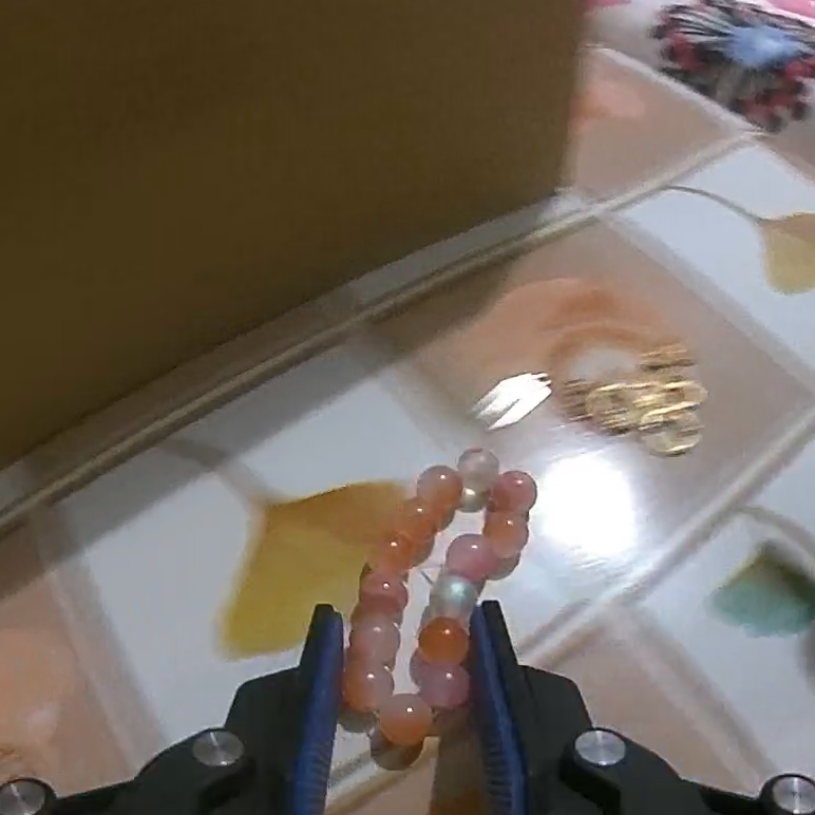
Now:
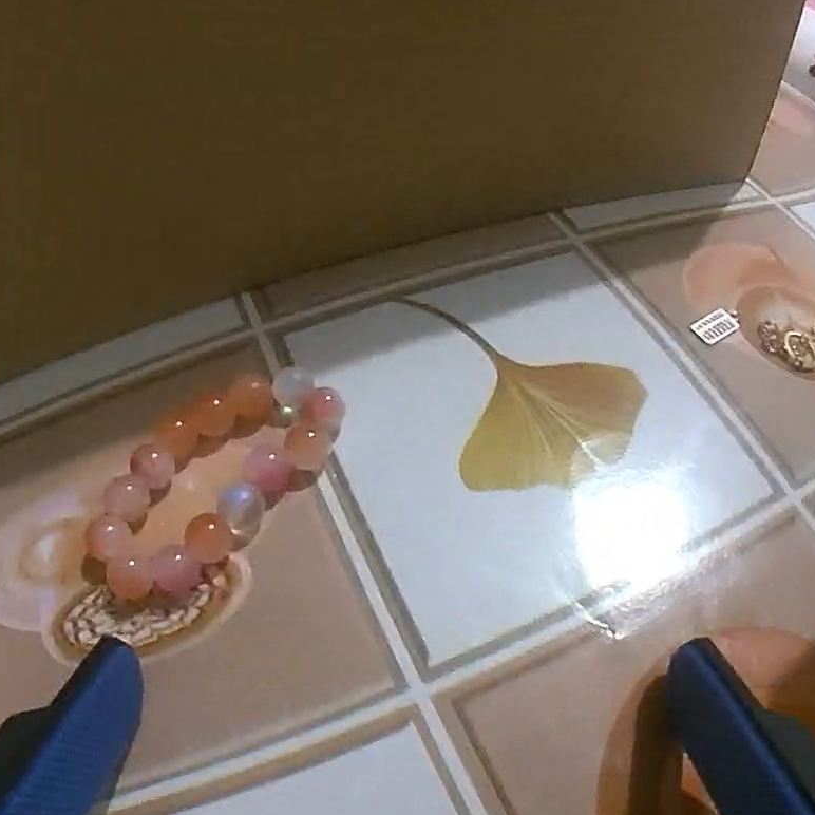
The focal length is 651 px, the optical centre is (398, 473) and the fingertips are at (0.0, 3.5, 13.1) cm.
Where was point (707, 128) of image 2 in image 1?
[503, 148]
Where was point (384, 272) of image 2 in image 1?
[153, 408]
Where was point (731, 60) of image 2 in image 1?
[517, 67]
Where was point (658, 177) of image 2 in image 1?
[454, 217]
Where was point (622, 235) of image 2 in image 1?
[408, 302]
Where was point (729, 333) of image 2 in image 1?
[524, 408]
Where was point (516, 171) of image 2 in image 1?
[289, 255]
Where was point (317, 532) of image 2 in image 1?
[94, 718]
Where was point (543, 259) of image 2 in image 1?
[312, 358]
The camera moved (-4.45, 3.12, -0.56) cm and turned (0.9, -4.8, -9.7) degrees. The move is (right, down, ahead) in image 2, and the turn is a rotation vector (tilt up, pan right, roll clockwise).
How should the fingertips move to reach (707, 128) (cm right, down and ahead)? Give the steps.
In image 1: (503, 148)
Lens distortion: too large to triangulate
Depth by eye: about 17.7 cm
Right of the camera: about 10.3 cm
Down from the camera: about -11.5 cm
Offset = (right, down, depth) - fingertips = (10.3, -11.5, 17.7) - (0.0, 3.5, 13.1) = (10.3, -15.0, 4.6) cm
Between the fingers? no
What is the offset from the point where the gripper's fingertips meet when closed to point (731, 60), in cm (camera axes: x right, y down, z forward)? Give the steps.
In image 1: (517, 67)
Lens distortion: too large to triangulate
Depth by eye: about 15.4 cm
Right of the camera: about 10.4 cm
Down from the camera: about -12.9 cm
Offset = (right, down, depth) - fingertips = (10.4, -12.9, 15.4) - (0.0, 3.5, 13.1) = (10.4, -16.4, 2.3) cm
Between the fingers? no
